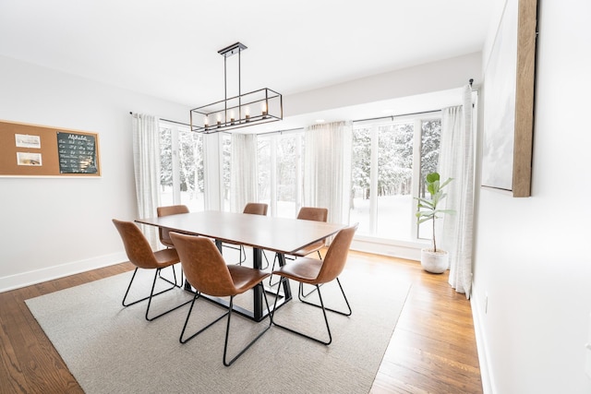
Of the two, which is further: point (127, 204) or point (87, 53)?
point (127, 204)

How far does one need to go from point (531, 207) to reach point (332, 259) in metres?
1.13

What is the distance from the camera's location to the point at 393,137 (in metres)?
4.00

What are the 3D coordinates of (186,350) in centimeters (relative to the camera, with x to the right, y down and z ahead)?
(-79, 111, 178)

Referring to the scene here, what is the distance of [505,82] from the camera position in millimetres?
1194

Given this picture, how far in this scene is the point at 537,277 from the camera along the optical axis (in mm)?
815

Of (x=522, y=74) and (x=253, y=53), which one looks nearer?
(x=522, y=74)

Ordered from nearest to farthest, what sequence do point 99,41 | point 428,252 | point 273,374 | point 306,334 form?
point 273,374 → point 306,334 → point 99,41 → point 428,252

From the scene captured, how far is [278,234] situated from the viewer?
203cm

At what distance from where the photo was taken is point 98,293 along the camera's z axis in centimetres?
267

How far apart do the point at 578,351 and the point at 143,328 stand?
8.33 feet

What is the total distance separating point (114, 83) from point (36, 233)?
87.4 inches

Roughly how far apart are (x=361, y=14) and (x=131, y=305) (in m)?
3.40

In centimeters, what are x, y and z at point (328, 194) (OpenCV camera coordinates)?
(58, -5, 434)

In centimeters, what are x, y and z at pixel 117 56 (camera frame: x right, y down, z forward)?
(-198, -157, 274)

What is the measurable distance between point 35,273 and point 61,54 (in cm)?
259

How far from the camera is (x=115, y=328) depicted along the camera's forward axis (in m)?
2.05

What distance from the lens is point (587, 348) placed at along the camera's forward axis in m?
0.48

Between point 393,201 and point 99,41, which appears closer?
point 99,41

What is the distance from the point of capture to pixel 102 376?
1561 mm

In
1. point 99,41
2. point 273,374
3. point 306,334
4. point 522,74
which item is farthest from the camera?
point 99,41

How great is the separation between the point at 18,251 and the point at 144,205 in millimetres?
1407

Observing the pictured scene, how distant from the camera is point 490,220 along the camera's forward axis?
1799 millimetres
